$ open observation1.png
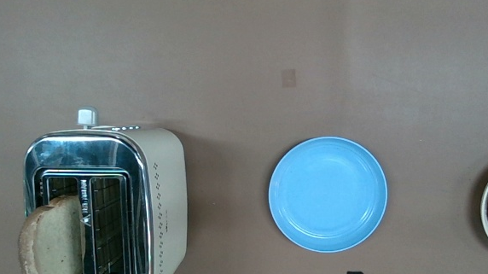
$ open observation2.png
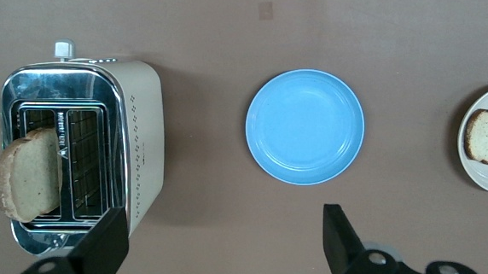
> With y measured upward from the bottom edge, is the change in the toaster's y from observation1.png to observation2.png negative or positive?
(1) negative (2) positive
2
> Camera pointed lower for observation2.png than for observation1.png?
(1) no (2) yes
2
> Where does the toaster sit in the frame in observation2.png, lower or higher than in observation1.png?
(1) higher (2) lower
1
